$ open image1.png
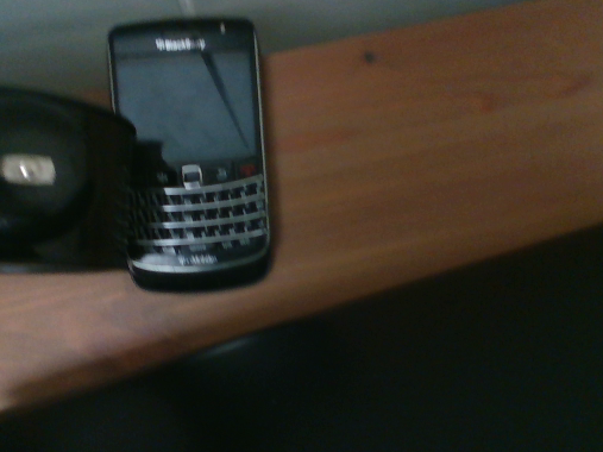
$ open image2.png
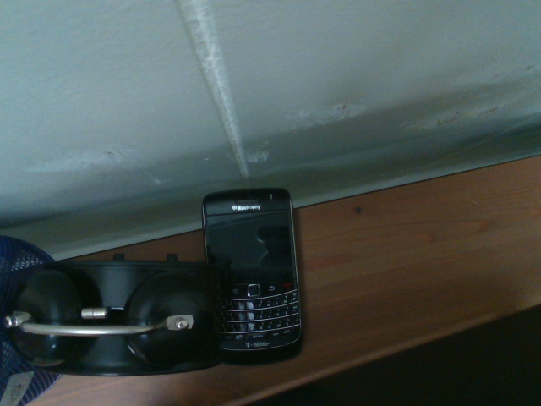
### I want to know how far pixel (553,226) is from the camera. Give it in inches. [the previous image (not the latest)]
About 12.4 inches.

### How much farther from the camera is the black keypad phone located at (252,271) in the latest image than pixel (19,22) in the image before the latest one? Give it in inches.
2.1 inches.

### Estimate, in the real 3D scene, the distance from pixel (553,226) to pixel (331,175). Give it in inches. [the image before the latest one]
About 3.9 inches.

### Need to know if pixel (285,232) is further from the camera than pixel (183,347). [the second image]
Yes.

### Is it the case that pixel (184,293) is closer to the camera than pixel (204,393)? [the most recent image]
Yes.

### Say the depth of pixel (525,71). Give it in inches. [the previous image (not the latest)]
About 12.3 inches.

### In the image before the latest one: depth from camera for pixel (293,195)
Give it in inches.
About 12.1 inches.

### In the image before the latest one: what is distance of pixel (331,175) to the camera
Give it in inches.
About 12.1 inches.

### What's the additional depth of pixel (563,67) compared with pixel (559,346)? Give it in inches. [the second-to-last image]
About 2.4 inches.

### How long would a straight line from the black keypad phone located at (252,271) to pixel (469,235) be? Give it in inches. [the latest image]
About 5.9 inches.

